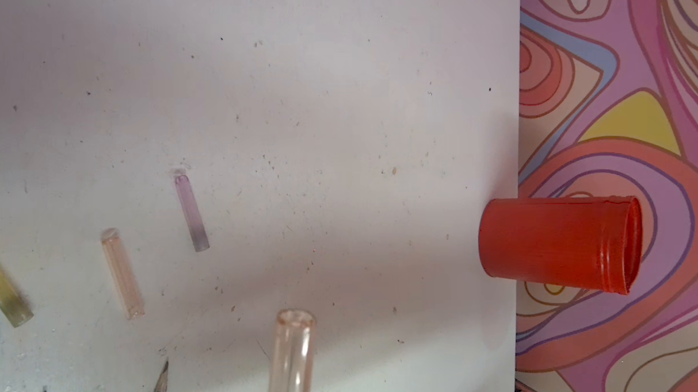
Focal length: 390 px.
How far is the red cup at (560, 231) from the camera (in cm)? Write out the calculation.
Real span ≈ 9.8 cm
Edges: (560, 198), (560, 285)
Span in the image = 285 − 198 = 87 px
Depth = focal length × real span / span in the image = 390 × 9.8 / 87 = 43.9 cm
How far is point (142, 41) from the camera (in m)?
0.233
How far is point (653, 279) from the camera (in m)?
0.517
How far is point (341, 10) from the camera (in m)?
0.341
